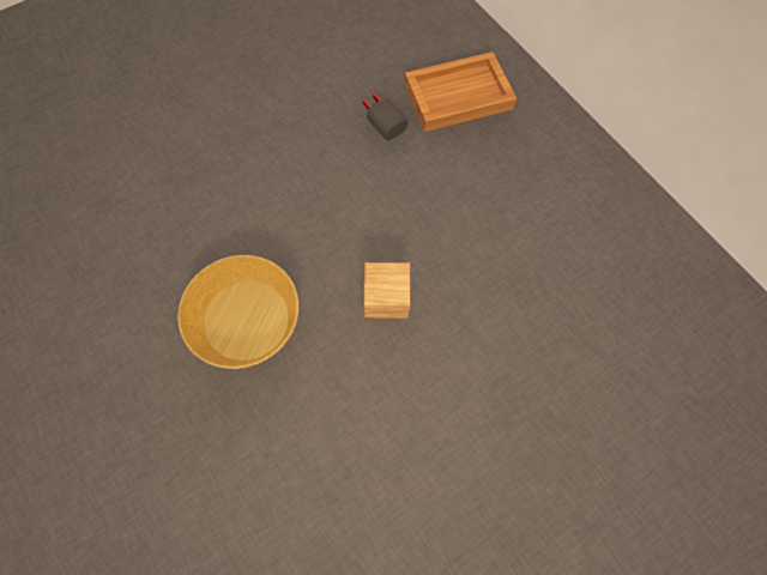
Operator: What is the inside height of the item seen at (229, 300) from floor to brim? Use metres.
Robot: 0.03
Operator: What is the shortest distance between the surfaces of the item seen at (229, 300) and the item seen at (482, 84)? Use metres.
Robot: 0.21
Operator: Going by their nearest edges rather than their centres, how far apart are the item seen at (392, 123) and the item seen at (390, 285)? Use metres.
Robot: 0.15
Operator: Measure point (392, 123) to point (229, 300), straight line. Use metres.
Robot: 0.23
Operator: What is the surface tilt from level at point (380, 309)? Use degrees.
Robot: 89
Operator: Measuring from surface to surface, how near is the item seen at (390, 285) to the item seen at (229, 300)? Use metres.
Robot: 0.05
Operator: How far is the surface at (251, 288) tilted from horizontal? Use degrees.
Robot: 1
